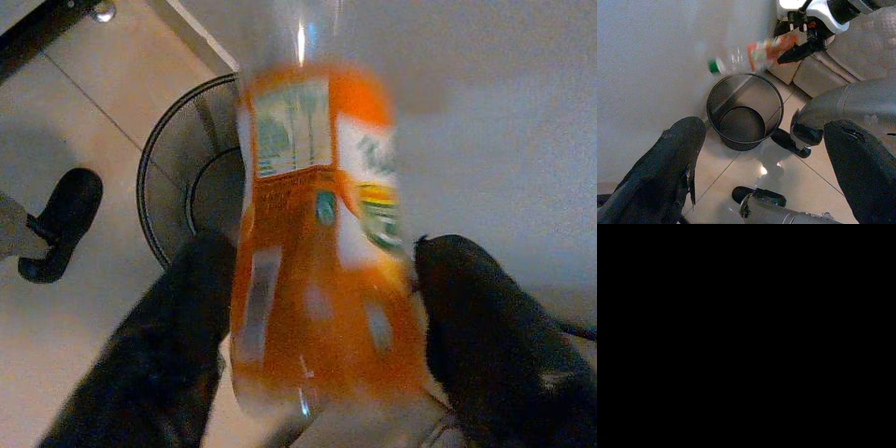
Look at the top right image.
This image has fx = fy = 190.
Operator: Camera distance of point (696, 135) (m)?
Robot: 0.088 m.
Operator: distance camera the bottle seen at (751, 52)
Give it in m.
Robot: 0.370 m.
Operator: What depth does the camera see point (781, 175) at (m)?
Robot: 0.806 m.
